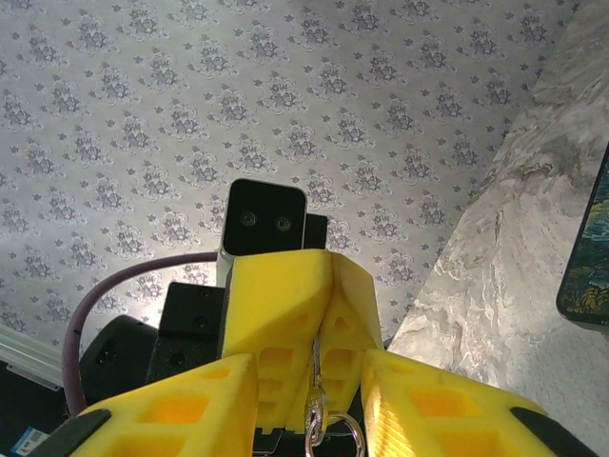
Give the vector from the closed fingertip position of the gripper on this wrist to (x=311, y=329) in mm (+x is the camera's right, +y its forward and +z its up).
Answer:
(1, 9, 8)

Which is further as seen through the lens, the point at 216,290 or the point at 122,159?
the point at 122,159

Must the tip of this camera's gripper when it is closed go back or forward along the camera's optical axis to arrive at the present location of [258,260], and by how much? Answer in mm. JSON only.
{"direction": "forward", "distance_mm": 22}

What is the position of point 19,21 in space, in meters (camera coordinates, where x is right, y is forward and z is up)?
(-0.486, 0.626, 0.352)

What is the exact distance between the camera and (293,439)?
0.137m

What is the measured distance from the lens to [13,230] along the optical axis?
0.658 metres

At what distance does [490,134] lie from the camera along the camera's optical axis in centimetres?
63.9

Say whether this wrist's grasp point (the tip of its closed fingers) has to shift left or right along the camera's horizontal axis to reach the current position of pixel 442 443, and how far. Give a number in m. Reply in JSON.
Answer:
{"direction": "right", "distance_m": 0.020}

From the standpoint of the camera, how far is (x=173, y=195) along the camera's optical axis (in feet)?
2.128

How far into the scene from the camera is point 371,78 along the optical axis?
62.9 centimetres

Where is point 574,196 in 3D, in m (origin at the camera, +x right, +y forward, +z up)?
(0.280, 0.384, 0.034)

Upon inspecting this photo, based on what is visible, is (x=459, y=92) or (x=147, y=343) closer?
(x=147, y=343)

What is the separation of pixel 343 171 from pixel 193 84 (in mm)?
296

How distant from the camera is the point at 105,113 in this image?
2.091ft

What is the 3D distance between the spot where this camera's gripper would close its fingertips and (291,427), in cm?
4.3

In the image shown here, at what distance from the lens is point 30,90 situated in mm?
635

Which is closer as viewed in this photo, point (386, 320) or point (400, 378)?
point (400, 378)

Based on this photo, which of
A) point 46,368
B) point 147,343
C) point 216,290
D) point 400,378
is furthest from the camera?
point 46,368

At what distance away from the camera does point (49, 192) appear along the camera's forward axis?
0.651m

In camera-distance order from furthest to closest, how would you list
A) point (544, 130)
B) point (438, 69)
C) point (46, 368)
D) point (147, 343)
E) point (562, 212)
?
1. point (46, 368)
2. point (438, 69)
3. point (544, 130)
4. point (562, 212)
5. point (147, 343)

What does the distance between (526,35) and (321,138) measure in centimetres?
38.7

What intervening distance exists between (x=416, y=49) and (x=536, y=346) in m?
0.500

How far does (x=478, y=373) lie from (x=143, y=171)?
0.589 meters

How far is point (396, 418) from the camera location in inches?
2.38

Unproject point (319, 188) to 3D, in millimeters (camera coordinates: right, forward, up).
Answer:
(23, 649, 69)

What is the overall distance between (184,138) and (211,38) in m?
0.174

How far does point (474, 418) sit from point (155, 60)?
0.709 meters
